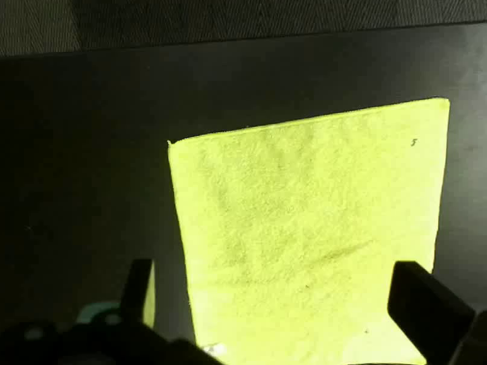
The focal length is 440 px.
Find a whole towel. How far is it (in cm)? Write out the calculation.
Location: (305, 223)
Endpoints: (186, 266), (437, 230)
Size in pixels = √((437 − 186)² + (266 − 230)²) = 254 px
Physical size ≈ 31.9 cm
Distance = focal length × physical size / size in pixels = 440 × 31.9 / 254 = 55.3 cm
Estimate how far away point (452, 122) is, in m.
0.487
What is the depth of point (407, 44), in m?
0.462
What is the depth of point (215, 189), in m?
0.556
